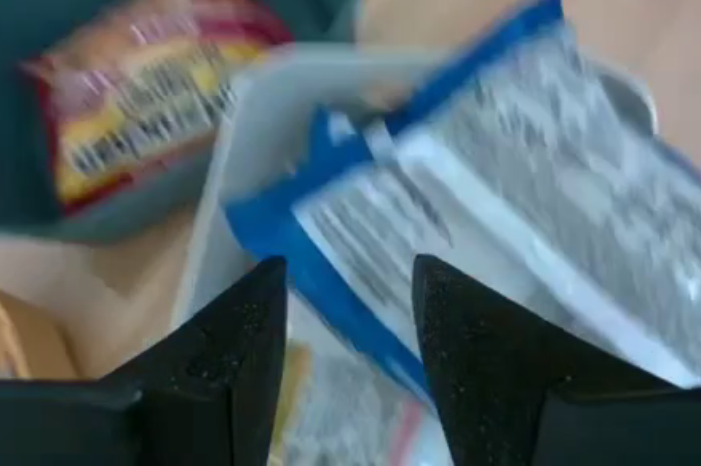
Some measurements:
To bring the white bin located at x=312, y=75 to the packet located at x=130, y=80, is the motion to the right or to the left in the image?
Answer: left
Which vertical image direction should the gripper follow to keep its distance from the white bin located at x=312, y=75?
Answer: down
